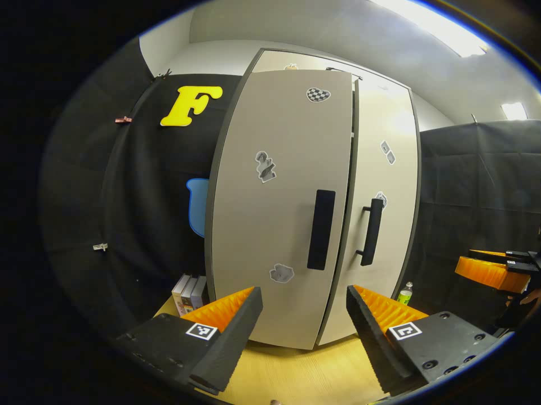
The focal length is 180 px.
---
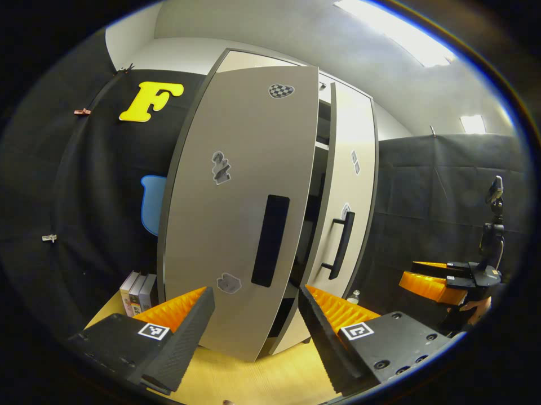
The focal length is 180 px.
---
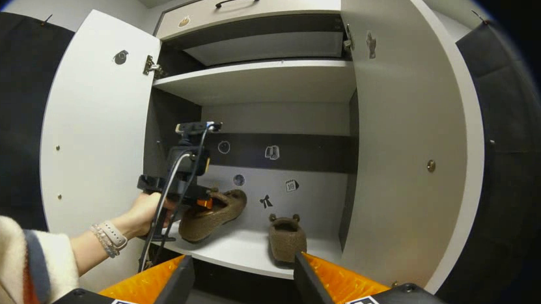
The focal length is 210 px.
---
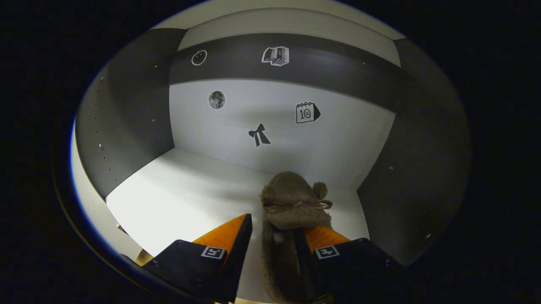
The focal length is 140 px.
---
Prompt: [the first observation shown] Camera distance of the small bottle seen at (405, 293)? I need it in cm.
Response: Approx. 59.7 cm

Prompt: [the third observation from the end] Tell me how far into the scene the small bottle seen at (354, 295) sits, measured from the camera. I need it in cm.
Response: Approx. 76.2 cm

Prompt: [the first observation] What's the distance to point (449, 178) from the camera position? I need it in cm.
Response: Approx. 77.9 cm

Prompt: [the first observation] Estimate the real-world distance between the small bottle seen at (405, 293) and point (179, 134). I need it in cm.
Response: Approx. 149.7 cm

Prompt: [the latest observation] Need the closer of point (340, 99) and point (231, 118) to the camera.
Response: Point (340, 99)

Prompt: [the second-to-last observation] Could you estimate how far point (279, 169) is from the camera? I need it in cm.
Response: Approx. 65.4 cm

